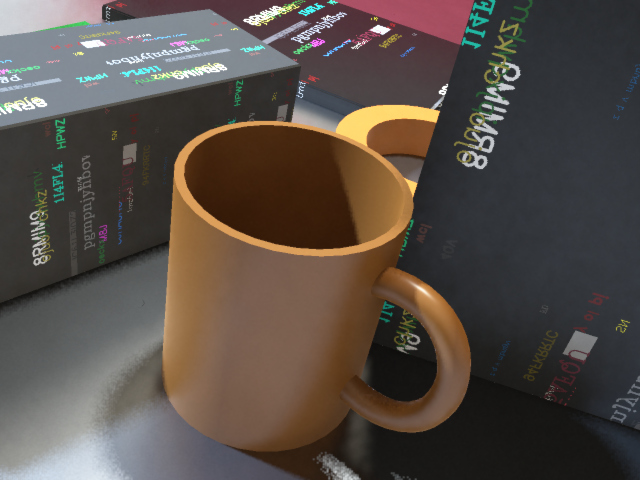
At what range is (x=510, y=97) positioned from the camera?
0.220 m

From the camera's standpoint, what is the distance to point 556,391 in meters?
0.280

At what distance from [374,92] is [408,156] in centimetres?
6.5

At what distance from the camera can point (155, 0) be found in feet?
1.735

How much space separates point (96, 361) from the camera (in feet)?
0.849

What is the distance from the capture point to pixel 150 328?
10.89 inches

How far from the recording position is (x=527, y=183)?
9.22 inches

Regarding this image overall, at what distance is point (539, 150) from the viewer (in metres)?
0.227

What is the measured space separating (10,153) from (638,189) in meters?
0.210

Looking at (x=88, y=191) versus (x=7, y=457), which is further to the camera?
(x=88, y=191)

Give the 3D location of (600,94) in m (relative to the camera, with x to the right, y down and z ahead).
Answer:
(0.085, -0.044, 0.212)

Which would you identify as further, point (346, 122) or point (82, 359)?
point (346, 122)

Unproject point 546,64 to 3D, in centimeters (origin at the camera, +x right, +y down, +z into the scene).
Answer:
(6.9, -5.3, 21.1)

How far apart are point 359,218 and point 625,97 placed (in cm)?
9.6

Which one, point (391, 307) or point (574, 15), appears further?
point (391, 307)

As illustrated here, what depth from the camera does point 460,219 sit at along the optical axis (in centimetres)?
24.9

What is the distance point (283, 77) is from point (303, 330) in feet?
0.483

